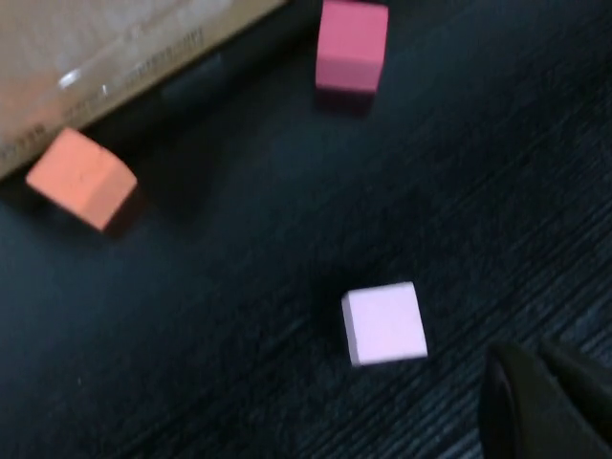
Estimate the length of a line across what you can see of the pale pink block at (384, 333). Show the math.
True span ≈ 3.8 cm
Edge pixels: (377, 286), (389, 361)
Apparent span = √((389 - 377)² + (361 - 286)²) = 76 px
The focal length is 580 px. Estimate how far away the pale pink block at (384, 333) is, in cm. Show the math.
Distance = focal length × true span / apparent span = 580 × 3.8 / 76 = 29.0 cm
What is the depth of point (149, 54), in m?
0.329
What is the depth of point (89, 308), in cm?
32.7
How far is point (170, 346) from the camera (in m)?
0.322
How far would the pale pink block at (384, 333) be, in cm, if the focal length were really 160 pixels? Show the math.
Distance = focal length × true span / apparent span = 160 × 3.8 / 76 = 8.0 cm
